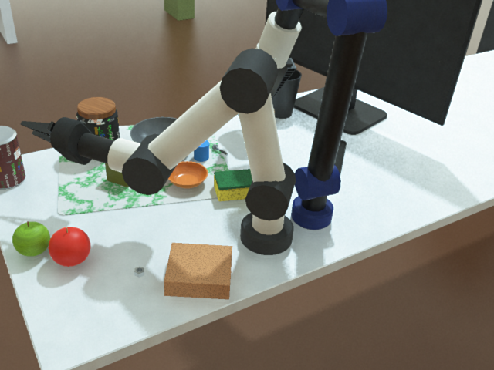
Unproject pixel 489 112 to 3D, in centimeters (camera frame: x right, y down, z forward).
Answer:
(67.6, -20.3, 151.5)

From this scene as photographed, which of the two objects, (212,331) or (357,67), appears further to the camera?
(212,331)

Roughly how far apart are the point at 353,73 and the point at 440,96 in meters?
0.463

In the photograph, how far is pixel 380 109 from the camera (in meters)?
1.466

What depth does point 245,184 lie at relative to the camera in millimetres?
1100

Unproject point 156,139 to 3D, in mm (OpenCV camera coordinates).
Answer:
(-152, -77, 913)

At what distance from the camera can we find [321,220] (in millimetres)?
1039

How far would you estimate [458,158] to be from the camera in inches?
51.36

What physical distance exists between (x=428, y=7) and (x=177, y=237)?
72.8 cm

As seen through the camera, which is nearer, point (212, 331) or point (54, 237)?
point (54, 237)

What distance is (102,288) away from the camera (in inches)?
35.49

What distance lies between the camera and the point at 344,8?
0.783 m

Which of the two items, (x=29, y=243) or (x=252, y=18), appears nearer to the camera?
(x=29, y=243)

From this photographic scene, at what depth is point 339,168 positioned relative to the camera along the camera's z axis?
1223mm

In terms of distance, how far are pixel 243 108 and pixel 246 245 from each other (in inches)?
10.98

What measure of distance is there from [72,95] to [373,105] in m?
2.211

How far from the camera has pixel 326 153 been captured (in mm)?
959
